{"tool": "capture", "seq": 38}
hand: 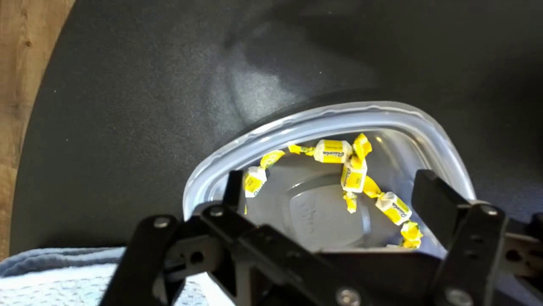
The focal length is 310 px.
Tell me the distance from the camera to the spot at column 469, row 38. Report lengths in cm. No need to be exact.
20
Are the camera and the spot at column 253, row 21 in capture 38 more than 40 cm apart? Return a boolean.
False
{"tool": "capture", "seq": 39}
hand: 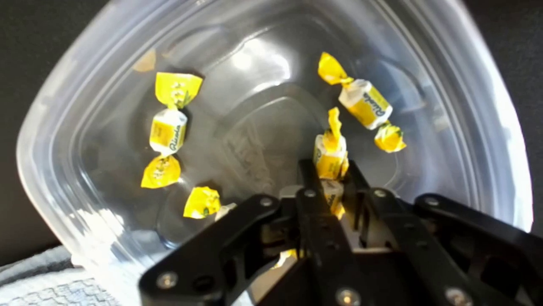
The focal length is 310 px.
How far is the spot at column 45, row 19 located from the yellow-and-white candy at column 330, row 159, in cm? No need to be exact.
15
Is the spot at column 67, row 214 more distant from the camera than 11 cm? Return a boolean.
True
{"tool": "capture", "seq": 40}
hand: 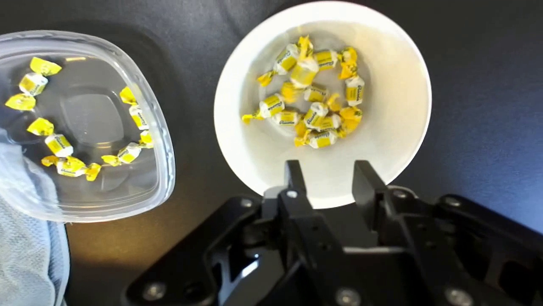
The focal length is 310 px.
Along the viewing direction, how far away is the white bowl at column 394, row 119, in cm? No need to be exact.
26
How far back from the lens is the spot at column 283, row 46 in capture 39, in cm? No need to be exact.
15
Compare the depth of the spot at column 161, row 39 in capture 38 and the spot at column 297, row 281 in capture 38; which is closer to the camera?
spot at column 297, row 281 in capture 38
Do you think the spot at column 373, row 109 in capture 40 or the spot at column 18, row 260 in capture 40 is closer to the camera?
spot at column 373, row 109 in capture 40
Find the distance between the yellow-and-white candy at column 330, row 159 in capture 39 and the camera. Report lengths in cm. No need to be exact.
15
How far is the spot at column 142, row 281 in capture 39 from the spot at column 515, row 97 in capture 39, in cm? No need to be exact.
18
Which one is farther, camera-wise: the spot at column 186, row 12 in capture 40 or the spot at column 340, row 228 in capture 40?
spot at column 340, row 228 in capture 40
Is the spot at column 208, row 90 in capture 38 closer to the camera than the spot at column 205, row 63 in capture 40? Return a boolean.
True
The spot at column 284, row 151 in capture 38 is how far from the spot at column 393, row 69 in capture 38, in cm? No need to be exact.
9
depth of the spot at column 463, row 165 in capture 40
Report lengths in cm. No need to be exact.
34
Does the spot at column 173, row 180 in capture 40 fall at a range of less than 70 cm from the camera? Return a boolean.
True
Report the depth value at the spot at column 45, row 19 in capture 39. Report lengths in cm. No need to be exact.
15
